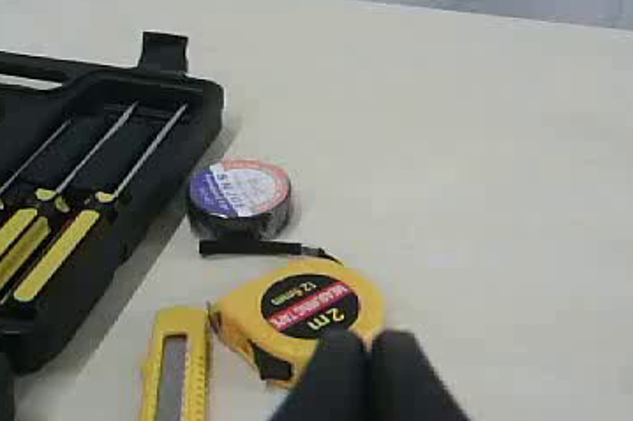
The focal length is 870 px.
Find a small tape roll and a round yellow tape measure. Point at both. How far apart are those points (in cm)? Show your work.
Small tape roll: pixel (240, 198), depth ≈ 42.5 cm
Round yellow tape measure: pixel (275, 321), depth ≈ 35.0 cm
Gap across the image ≈ 5.3 cm
Depth gap = 42.5 - 35.0 = 7.5 cm
Straight-line distance = √(gap across the image² + depth gap²) = √(5.3² + 7.5²) = 9.2 cm
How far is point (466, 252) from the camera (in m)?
0.421
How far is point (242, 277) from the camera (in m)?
0.401
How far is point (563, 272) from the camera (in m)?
0.413
